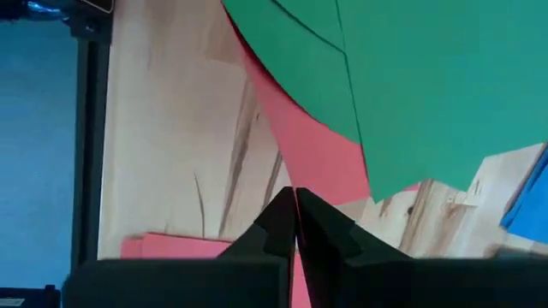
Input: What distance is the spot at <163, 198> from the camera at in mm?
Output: 232 millimetres
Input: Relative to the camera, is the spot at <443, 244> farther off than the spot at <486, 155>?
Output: yes
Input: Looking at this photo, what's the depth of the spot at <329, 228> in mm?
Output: 70 millimetres
